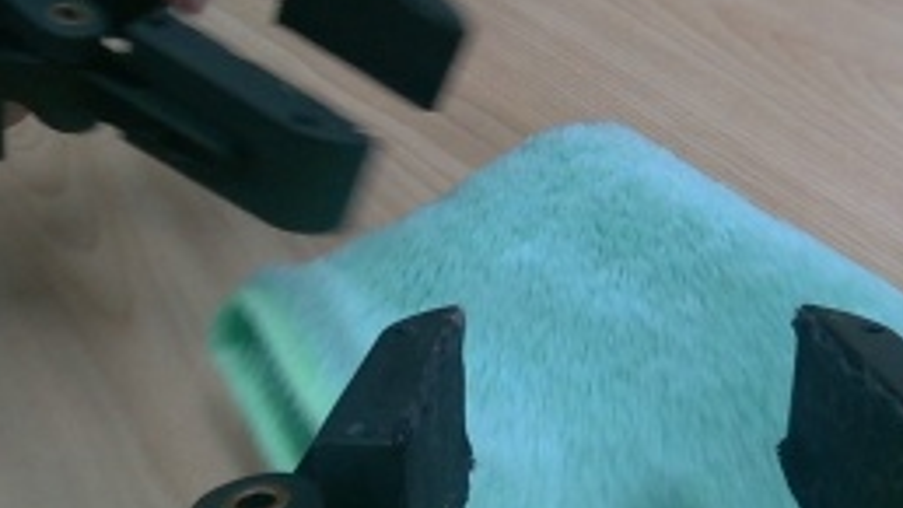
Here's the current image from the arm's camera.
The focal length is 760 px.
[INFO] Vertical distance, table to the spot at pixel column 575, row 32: 0 inches.
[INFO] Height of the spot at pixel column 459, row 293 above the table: 1 inch.
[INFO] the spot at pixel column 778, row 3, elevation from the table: 0 inches.
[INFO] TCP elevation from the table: 2 inches.
